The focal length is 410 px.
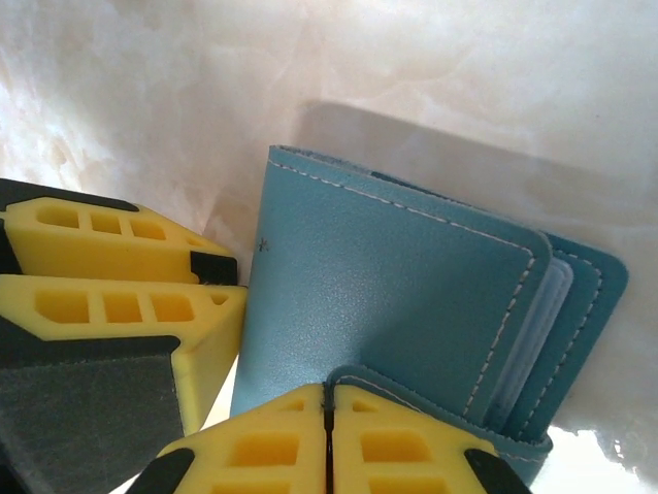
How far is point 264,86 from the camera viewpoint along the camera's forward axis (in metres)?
0.117

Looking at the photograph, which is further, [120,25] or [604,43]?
[120,25]

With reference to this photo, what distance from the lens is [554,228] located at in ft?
0.272

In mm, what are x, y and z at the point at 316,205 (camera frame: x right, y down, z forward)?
(-3, -9, 92)

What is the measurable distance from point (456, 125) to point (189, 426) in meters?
0.097

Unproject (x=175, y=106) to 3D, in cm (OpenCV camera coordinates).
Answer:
(-5.3, -4.8, 13.9)

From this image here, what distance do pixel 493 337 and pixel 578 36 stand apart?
0.058 meters

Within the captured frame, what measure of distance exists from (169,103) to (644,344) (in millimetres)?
149

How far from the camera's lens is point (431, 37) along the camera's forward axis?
8.9cm

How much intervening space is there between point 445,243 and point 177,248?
0.263 ft

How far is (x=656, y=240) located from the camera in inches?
2.91

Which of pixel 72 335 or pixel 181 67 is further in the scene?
pixel 181 67

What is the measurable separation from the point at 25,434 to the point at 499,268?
0.096 meters

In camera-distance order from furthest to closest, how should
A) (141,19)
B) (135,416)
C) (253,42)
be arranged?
(141,19) > (253,42) > (135,416)

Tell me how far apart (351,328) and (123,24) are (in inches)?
5.42

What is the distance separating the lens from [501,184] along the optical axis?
87 millimetres

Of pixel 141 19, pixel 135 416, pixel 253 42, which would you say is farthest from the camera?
pixel 141 19

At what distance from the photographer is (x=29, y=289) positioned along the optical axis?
0.277ft

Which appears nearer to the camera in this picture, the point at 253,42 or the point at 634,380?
the point at 634,380

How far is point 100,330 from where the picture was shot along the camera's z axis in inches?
3.28

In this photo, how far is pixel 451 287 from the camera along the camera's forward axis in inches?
3.11

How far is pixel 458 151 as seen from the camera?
91 millimetres

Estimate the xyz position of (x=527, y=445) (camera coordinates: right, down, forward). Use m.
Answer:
(0.040, 0.040, 0.081)
